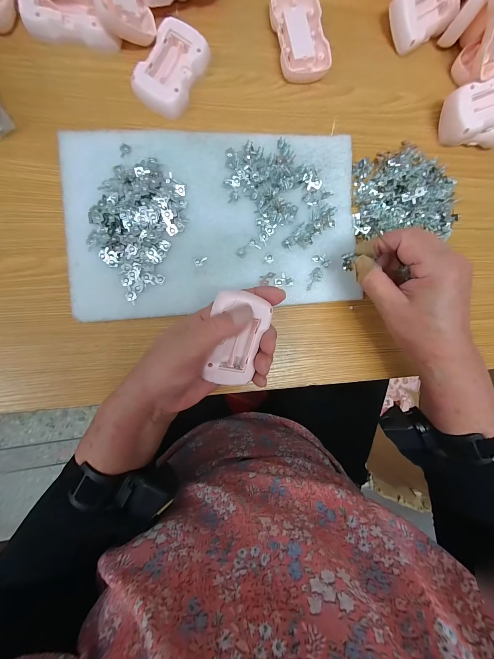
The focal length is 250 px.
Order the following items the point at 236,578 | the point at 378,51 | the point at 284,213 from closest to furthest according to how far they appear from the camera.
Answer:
the point at 236,578 < the point at 284,213 < the point at 378,51

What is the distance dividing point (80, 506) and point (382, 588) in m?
0.255

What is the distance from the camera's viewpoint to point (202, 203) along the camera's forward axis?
26.1 centimetres

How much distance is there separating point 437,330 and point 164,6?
41.3 cm

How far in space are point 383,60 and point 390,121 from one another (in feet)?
0.244

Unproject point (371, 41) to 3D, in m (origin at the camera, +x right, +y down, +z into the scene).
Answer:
(0.150, -0.348, 0.299)

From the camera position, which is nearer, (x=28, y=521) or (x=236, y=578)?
(x=236, y=578)

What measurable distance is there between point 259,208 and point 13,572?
1.432 ft

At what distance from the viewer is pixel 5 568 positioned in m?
0.237

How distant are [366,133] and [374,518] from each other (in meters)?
0.407

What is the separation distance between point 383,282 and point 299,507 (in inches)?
9.08

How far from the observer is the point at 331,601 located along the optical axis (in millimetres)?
167

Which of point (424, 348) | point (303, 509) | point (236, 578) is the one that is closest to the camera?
point (236, 578)

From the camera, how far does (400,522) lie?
227 mm

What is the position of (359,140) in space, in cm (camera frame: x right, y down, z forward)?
(13.4, -22.5, 29.5)

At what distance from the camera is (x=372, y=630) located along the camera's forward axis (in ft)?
0.495

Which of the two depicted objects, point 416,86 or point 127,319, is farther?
point 416,86

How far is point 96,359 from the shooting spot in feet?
0.846

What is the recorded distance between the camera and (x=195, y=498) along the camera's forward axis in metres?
0.261

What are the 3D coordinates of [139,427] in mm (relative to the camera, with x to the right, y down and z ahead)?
(-97, 88, 223)

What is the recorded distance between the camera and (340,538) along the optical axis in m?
0.215

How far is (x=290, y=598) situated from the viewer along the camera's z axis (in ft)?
0.575
